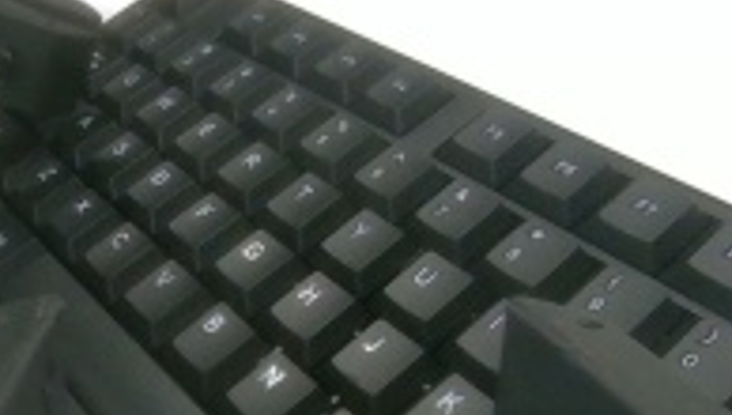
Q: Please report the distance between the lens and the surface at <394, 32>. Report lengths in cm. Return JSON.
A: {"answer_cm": 26.9}
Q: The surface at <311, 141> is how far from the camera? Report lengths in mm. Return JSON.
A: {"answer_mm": 203}
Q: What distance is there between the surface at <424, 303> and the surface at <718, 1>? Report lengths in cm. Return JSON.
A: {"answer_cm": 14.7}
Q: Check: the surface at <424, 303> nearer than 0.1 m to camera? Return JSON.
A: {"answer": false}
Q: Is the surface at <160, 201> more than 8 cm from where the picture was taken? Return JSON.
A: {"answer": true}
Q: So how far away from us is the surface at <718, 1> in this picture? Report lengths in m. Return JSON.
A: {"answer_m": 0.259}
